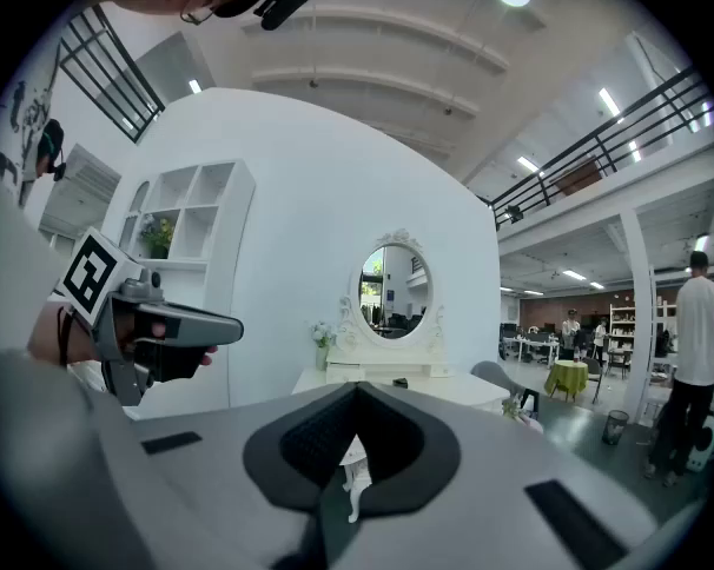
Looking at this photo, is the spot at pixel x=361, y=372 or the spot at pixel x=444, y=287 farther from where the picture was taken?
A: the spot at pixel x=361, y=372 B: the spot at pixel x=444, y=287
B
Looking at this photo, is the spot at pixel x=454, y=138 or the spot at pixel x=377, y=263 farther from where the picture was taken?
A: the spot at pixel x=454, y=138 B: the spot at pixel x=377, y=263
A
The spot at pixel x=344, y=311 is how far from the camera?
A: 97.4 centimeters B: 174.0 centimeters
A
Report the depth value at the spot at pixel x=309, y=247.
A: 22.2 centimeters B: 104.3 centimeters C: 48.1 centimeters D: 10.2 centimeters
B
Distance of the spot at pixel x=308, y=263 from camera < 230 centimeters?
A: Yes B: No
A
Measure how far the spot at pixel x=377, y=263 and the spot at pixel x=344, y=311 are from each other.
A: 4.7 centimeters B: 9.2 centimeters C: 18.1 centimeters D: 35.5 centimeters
D
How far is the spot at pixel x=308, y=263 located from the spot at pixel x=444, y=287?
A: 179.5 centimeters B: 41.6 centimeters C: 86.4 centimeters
C
